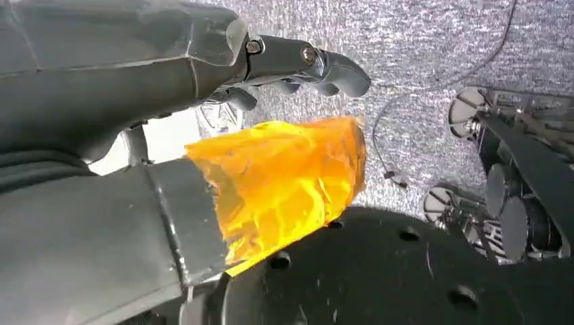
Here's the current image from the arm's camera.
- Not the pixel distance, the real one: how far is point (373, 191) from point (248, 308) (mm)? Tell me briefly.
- Around 619 millimeters.
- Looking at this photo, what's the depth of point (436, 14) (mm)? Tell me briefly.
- Maybe 488 millimeters.
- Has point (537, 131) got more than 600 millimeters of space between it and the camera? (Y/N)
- N
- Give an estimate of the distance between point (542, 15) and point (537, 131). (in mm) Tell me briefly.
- ~167 millimeters
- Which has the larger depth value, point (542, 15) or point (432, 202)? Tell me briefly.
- Point (432, 202) lies farther out.
